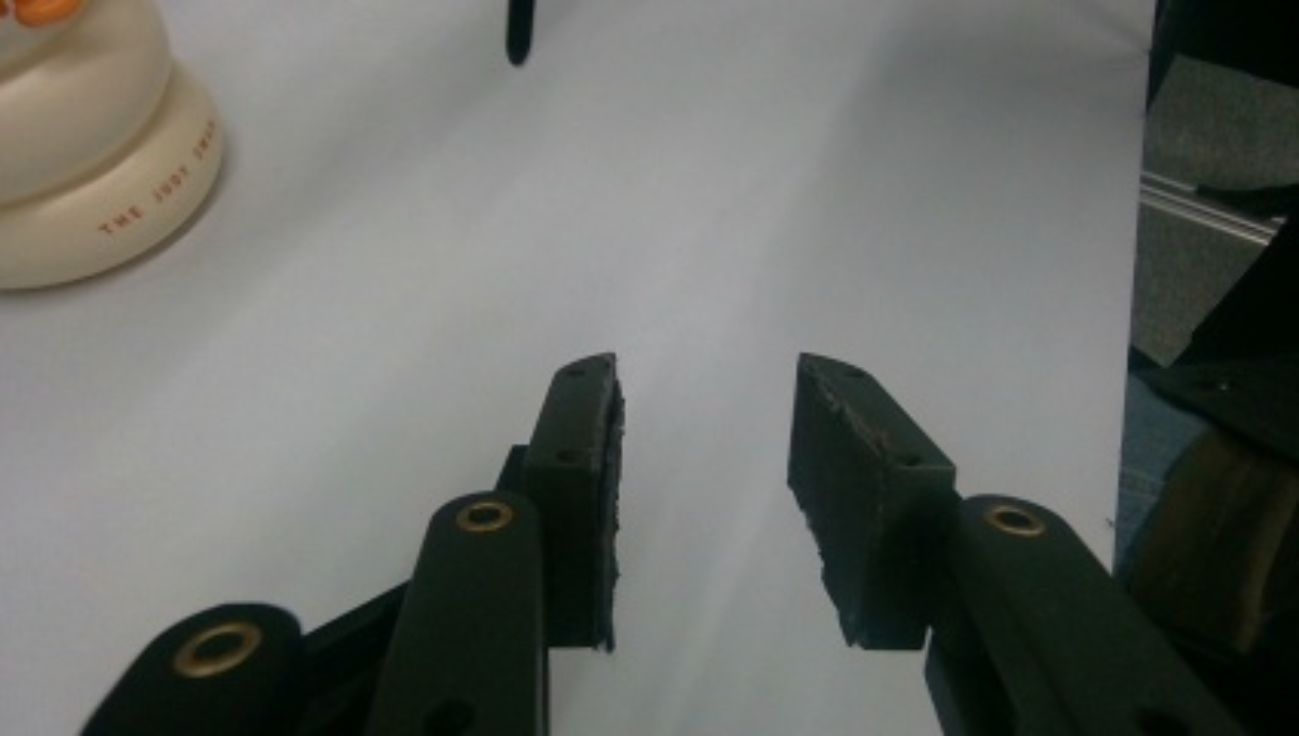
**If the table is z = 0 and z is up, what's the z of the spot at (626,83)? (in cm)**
0.0 centimeters

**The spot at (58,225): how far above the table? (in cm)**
2.6 centimeters

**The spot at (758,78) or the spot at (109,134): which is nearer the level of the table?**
the spot at (758,78)

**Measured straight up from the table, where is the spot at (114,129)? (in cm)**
4.4 centimeters

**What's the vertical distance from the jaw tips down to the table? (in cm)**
8.2 centimeters

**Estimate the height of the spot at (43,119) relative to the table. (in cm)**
5.5 centimeters

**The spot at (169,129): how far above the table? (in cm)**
3.1 centimeters

